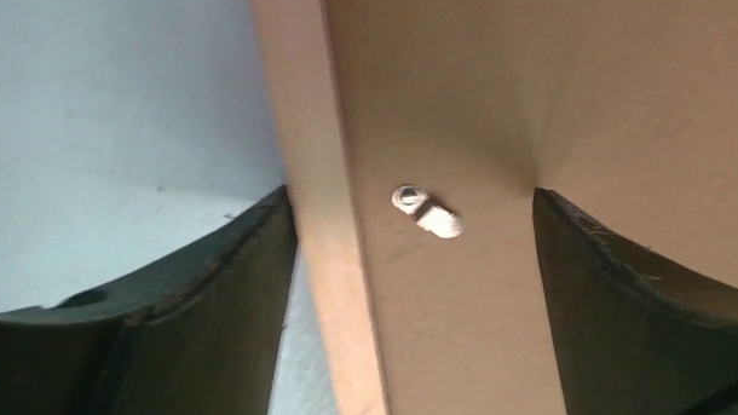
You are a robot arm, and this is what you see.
For the board at x=640, y=29 to come late in a sideways sweep across the picture, which side should the sweep start on, right or left? Return JSON.
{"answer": "left"}
Would taping a card over the right half of the image leave the board at x=640, y=29 mostly uncovered? Return JSON.
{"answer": "no"}
